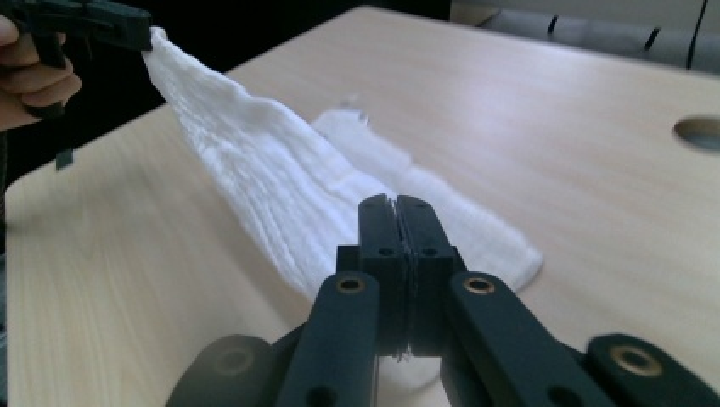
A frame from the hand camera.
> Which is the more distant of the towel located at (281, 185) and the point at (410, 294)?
The towel located at (281, 185)
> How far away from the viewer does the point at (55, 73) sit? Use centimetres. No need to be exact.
About 28 cm
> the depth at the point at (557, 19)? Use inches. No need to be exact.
About 69 in
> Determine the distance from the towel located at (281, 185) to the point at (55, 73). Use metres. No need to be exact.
About 0.22 m
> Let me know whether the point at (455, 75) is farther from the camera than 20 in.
No
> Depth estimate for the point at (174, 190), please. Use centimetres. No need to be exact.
About 39 cm
